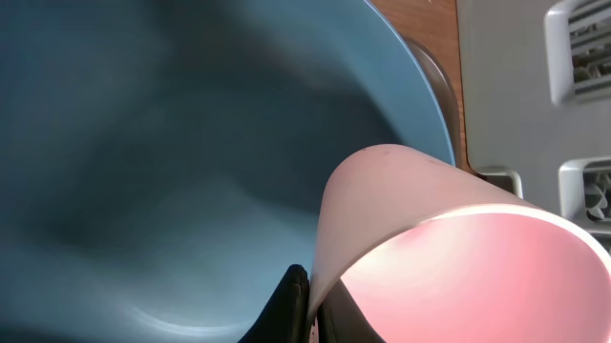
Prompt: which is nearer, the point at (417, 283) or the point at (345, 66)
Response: point at (417, 283)

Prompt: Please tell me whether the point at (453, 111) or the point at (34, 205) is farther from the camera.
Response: point at (453, 111)

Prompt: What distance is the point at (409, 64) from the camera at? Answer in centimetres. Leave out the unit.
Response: 14.7

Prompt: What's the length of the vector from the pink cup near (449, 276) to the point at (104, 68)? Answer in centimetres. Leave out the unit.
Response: 16.5

